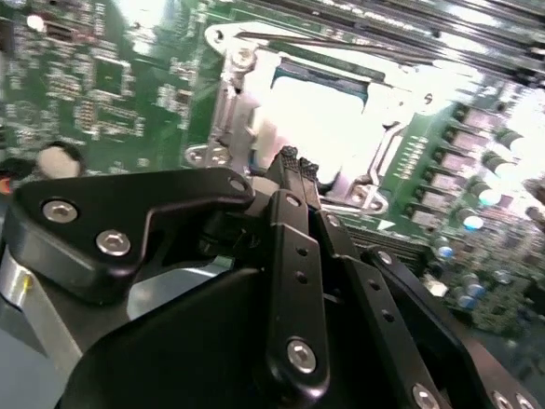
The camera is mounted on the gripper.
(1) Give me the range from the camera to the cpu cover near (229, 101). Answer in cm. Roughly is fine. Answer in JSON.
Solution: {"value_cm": 16}
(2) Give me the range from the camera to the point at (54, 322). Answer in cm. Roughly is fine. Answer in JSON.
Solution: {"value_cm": 7}
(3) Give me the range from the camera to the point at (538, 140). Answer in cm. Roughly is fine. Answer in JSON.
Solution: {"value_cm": 17}
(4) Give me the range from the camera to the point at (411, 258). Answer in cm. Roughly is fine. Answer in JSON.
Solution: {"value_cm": 20}
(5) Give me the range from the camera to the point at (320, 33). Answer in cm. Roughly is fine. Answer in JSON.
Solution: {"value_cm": 15}
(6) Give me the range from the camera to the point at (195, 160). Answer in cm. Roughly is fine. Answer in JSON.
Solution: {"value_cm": 18}
